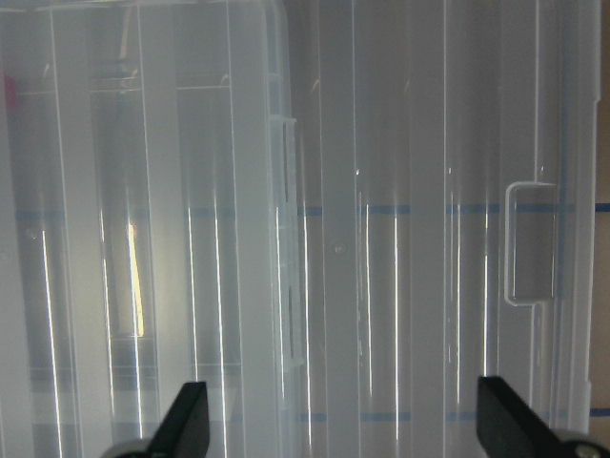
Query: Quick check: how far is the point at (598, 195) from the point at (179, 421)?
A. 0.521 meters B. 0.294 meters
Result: A
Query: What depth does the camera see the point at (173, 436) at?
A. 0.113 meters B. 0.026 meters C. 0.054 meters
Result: A
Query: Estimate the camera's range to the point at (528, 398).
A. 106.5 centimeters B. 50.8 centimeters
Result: B
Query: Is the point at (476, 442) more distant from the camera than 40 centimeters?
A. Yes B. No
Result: A
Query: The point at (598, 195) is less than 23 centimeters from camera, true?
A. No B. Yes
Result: A
